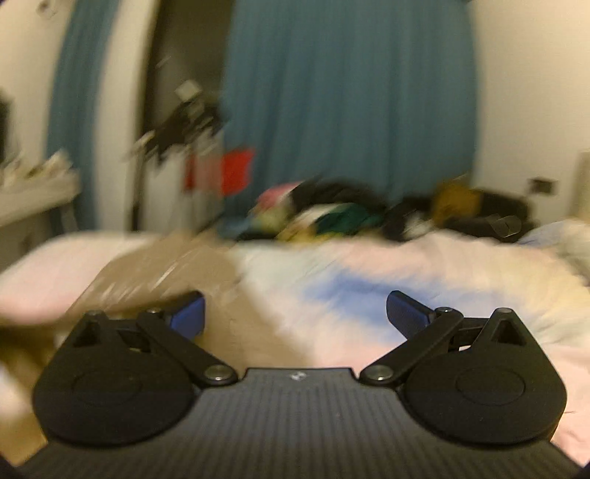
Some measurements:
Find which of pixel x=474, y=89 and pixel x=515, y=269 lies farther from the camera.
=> pixel x=474, y=89
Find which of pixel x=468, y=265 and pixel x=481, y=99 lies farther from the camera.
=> pixel x=481, y=99
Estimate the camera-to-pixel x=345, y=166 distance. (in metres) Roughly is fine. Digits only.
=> 1.5
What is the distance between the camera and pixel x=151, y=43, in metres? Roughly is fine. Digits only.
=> 1.3
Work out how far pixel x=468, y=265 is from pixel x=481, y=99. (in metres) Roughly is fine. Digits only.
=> 1.7
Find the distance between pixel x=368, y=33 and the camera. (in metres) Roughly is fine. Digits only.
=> 1.3
